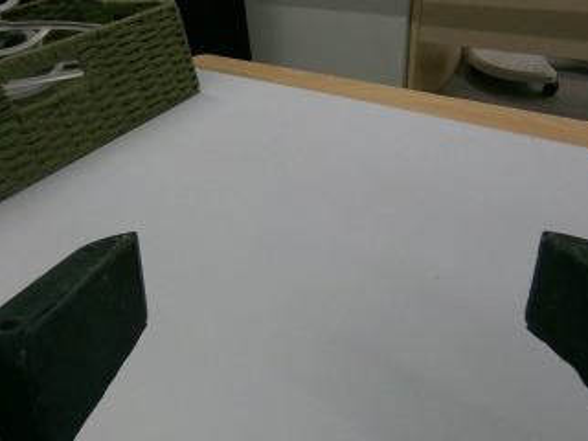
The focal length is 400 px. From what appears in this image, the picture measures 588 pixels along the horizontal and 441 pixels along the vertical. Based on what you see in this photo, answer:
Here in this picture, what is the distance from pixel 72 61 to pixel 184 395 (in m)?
0.375

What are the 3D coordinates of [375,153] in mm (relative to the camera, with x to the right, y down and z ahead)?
(83, -68, 406)

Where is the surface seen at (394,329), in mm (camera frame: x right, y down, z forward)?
(64, 70, 254)

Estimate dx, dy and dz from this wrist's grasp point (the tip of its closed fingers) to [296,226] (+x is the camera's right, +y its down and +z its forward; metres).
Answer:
(-0.008, -0.001, 0.225)

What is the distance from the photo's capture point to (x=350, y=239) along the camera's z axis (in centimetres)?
31.8

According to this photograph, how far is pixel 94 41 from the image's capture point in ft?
1.439

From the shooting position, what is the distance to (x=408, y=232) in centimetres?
31.8

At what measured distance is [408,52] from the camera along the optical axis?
57.79 inches

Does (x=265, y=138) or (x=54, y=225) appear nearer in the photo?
(x=54, y=225)

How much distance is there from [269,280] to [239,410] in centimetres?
9.6

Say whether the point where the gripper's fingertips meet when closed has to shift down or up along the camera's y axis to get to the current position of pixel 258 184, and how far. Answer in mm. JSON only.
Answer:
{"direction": "up", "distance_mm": 41}

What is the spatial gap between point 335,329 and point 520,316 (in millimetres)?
118

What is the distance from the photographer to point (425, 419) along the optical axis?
0.211 m

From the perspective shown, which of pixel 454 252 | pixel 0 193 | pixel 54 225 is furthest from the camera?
pixel 0 193

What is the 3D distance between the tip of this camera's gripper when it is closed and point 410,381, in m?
0.155

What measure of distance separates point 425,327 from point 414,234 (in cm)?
8.6

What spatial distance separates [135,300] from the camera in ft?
0.279

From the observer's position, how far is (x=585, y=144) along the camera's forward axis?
0.398 metres

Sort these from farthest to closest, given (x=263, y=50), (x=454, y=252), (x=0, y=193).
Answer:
(x=263, y=50)
(x=0, y=193)
(x=454, y=252)

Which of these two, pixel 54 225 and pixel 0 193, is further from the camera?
pixel 0 193

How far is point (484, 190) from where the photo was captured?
345 mm

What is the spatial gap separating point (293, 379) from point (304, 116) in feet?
1.091

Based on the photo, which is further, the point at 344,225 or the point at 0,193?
the point at 0,193

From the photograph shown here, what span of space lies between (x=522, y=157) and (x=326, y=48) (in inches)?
54.95

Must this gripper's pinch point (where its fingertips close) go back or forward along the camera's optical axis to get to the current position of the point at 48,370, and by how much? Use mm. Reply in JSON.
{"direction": "back", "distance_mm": 52}

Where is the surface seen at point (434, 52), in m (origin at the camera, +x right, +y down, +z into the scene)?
(0.573, -0.685, 1.612)

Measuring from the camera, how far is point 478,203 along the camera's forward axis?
33.4 cm
